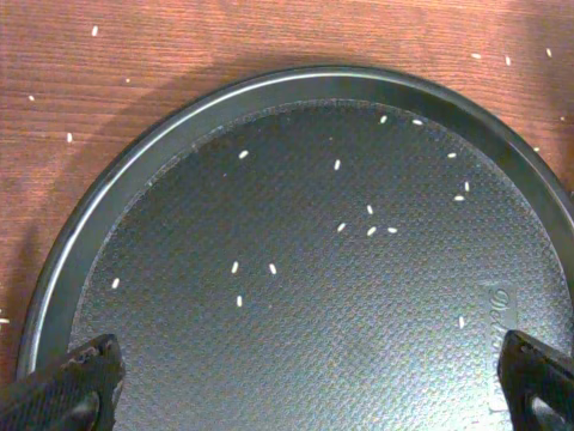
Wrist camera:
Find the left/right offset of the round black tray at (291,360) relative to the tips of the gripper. 0.5 inches to the left.
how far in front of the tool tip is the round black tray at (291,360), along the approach 4.0 inches.
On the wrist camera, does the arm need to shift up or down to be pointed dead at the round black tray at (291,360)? Down.
